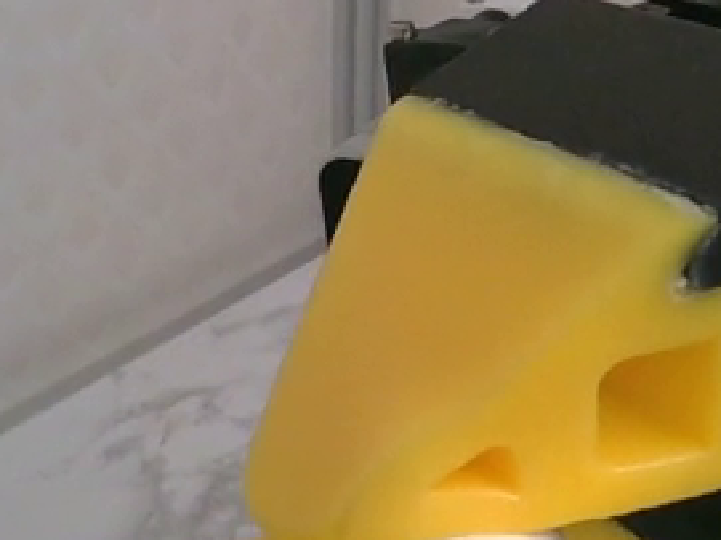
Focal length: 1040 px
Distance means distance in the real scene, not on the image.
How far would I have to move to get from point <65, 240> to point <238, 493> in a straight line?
0.213m.
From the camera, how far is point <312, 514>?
0.077m.
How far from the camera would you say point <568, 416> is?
0.072m.
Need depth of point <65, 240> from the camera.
0.696m.
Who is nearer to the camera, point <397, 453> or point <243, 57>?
Point <397, 453>.
